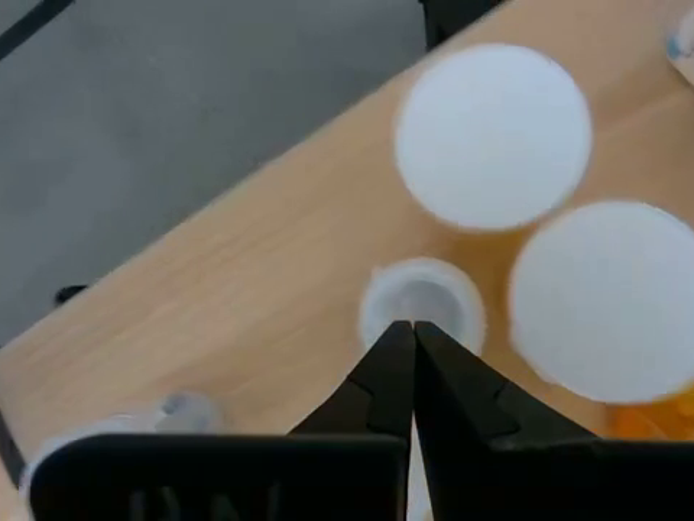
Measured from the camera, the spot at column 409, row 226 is 0.172 m away.
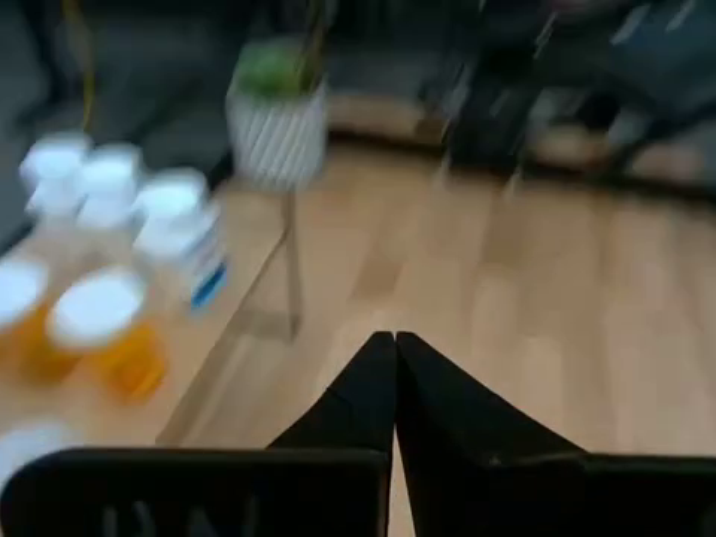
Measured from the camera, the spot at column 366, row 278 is 0.577 m away.
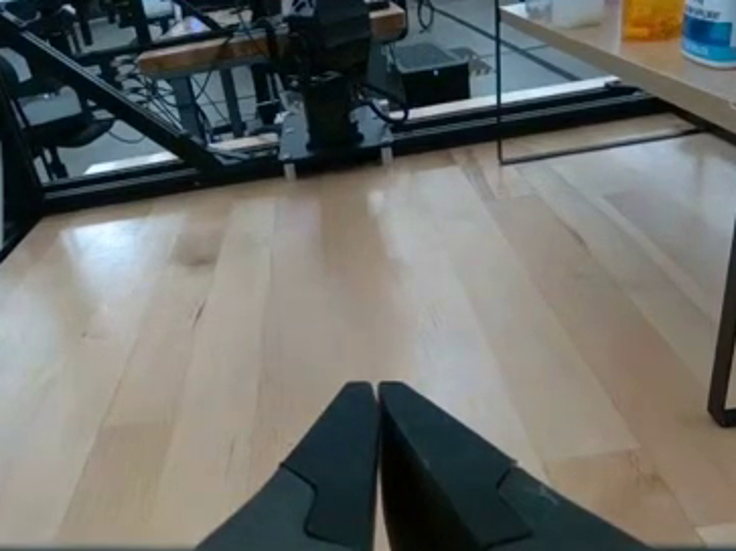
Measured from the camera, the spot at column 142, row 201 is 0.735 m away.
